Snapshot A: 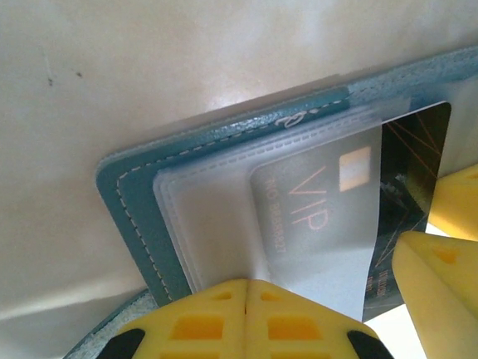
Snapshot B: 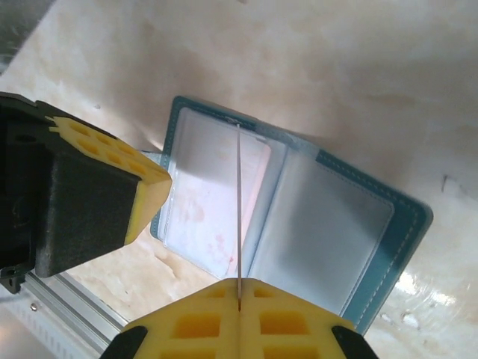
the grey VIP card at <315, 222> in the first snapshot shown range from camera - 8.7 cm.
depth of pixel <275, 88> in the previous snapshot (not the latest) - 7.0 cm.
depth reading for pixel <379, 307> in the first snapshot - 12.1 cm.
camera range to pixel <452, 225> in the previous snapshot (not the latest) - 10.0 cm.
